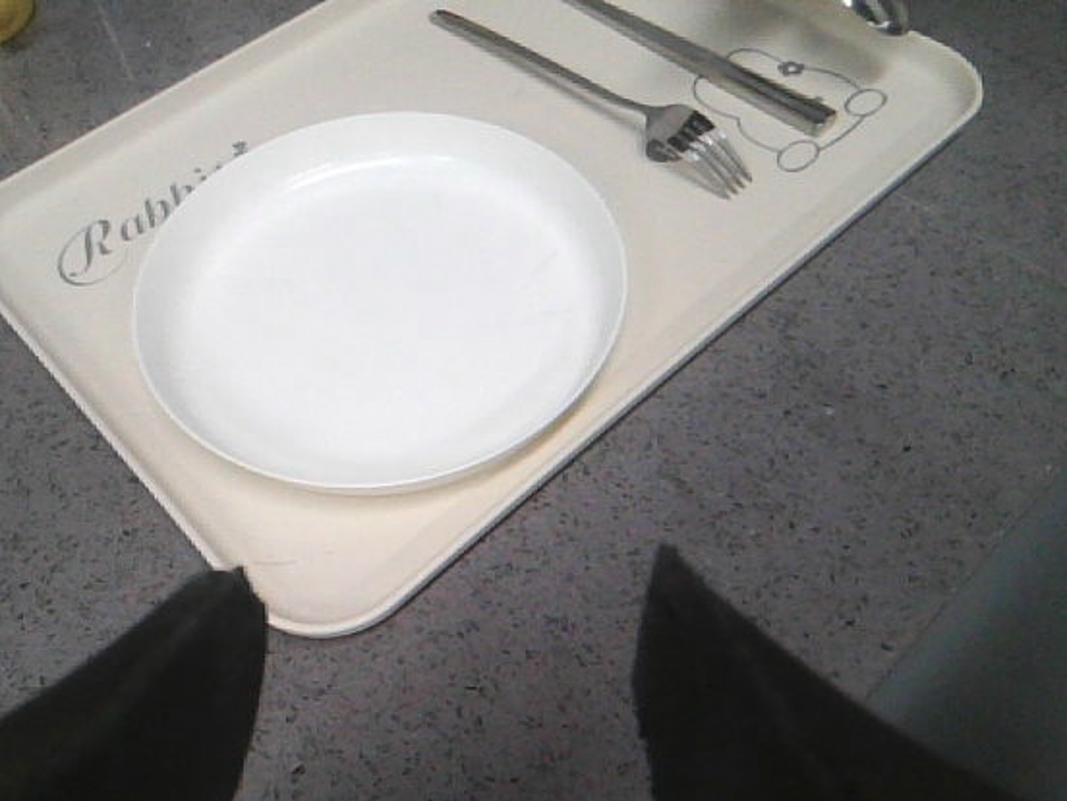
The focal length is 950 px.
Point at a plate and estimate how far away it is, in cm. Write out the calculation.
Position in the image: (385, 295)
Edges: (136, 302), (623, 302)
Span in the image = 623 - 136 = 487 px
True span ≈ 18.0 cm
Depth = focal length × true span / span in the image = 950 × 18.0 / 487 = 35.1 cm
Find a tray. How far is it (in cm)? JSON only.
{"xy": [51, 242], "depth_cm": 40.2}
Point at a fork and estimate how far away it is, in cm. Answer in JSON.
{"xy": [677, 134], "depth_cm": 40.4}
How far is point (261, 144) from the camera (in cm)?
39.6
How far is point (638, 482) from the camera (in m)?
0.320
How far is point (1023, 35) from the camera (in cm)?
43.3
